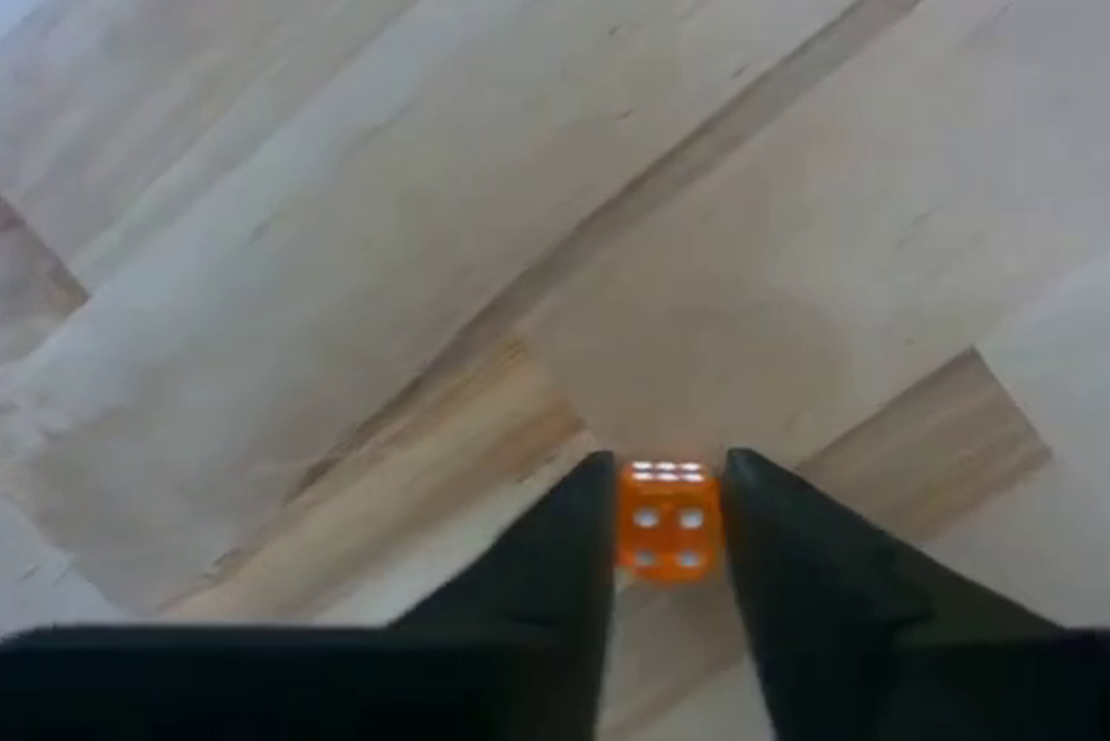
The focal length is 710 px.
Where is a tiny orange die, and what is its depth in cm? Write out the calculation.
Pixel: (667, 524)
Edge pixels: (669, 462), (669, 581)
Size in the image = 581 - 462 = 119 px
Physical size: about 1.7 cm
Depth = focal length * physical size / size in the image = 710 * 1.7 / 119 = 10.1 cm
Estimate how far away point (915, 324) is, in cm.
10.3
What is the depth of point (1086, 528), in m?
0.107
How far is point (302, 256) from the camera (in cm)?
10.6
